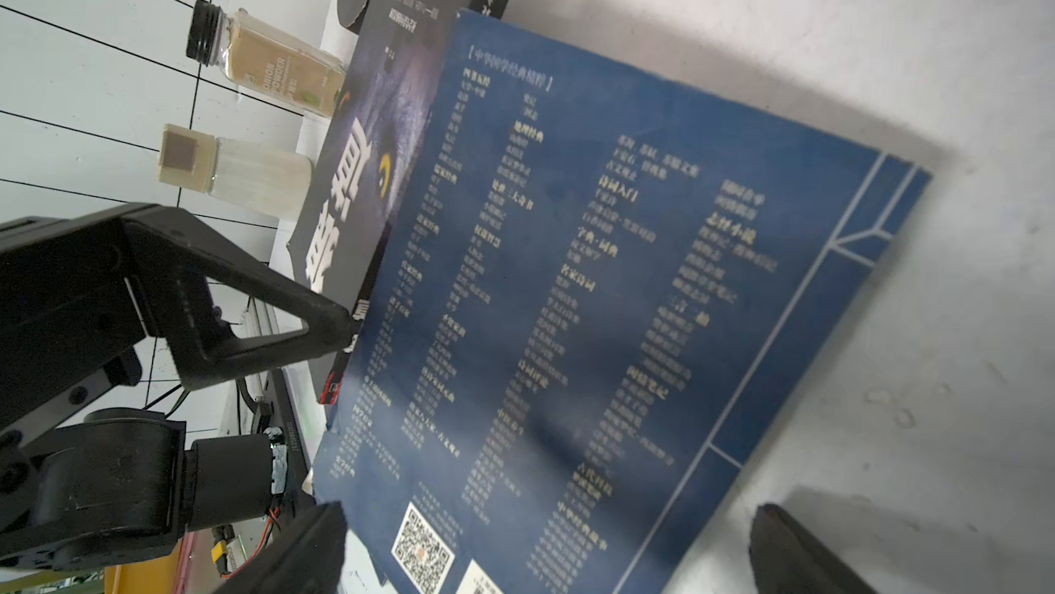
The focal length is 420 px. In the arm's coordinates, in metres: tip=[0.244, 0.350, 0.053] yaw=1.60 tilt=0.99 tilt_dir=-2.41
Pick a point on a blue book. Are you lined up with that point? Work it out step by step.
Blue book: pixel (639, 240)
Where the gripper would land if lowered vertically: (605, 509)
Offset right in the picture ~ 0.019 m
Offset up in the picture ~ 0.062 m
Picture right, in the arm's axes = (cos(yaw), sin(yaw)) = (cos(1.60), sin(1.60)) = (-0.029, 1.000)
Picture up, in the arm's axes = (-sin(yaw), cos(yaw)) = (-1.000, -0.029)
Move = offset right * picture right + offset up * picture up = 0.019 * (-0.029, 1.000) + 0.062 * (-1.000, -0.029) = (-0.063, 0.017) m
New position = tip + move = (0.244, 0.350) + (-0.063, 0.017) = (0.181, 0.367) m
Length of the move = sqrt((-0.063)**2 + 0.017**2) = 0.065 m
Lined up (within 0.02 m)? 0.065 >= 0.02, so no
